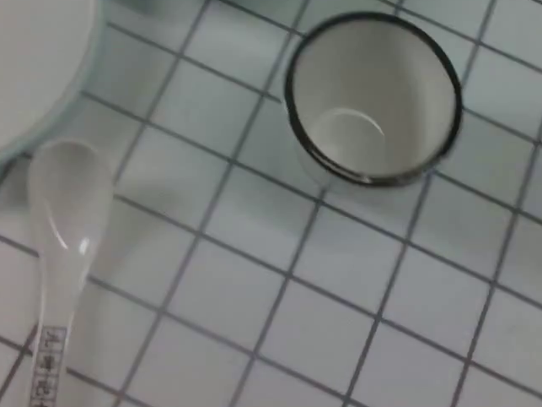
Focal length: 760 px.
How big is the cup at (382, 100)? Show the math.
True size: about 7.6 cm
Endpoints: (283, 100), (461, 100)
Size in the image = 461 - 283 = 178 px
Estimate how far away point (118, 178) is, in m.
0.374
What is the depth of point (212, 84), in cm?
39.6
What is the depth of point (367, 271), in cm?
37.6
